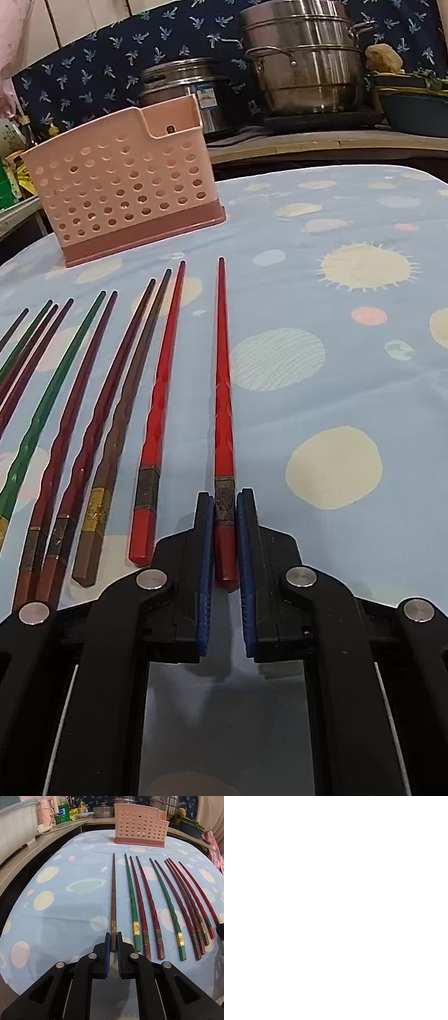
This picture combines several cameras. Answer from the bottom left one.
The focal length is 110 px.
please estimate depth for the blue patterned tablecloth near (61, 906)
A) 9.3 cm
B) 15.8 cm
B)
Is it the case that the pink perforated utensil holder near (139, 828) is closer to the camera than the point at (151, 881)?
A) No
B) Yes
A)
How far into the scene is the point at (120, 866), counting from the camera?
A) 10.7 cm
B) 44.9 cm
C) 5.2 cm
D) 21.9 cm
D)
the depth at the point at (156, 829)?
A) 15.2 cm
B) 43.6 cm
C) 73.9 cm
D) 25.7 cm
D)
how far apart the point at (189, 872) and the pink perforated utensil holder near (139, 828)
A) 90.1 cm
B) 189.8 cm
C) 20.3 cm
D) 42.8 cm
C)
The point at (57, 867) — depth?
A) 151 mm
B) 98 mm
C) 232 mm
C)
